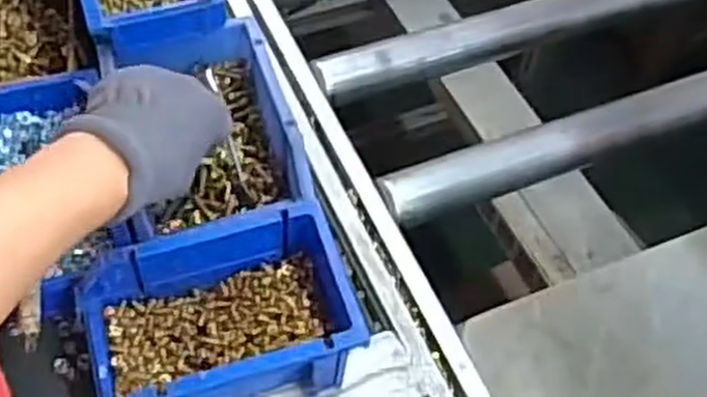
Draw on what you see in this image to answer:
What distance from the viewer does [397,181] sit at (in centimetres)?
67.9

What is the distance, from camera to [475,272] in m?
1.403

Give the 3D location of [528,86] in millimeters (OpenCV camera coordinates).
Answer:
(336, -215, 1545)

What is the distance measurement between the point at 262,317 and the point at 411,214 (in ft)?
0.667

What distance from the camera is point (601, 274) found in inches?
24.26

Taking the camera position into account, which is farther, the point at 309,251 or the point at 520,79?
the point at 520,79

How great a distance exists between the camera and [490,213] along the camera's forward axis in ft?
3.169

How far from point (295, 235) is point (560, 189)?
19.78 inches

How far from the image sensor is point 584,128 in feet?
2.325

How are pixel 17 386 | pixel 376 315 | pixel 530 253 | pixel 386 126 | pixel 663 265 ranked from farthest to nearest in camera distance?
pixel 386 126
pixel 530 253
pixel 663 265
pixel 376 315
pixel 17 386

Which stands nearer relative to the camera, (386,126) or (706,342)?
(706,342)

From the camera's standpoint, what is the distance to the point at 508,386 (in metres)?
0.556

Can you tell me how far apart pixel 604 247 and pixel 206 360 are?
558mm

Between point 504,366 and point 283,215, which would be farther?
point 504,366

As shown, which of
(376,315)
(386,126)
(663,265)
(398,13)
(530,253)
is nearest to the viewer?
(376,315)

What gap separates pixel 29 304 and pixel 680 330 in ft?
1.450

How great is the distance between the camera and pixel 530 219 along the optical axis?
931 mm

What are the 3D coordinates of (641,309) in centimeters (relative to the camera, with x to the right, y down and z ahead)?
(21.0, 8.1, 59.3)

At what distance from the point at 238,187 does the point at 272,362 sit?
15.4 cm

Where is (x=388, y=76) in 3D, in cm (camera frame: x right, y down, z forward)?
(3.3, -11.6, 76.0)

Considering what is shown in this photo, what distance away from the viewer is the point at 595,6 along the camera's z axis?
0.832 m

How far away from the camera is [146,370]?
49.0 centimetres

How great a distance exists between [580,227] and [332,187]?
39.1 cm
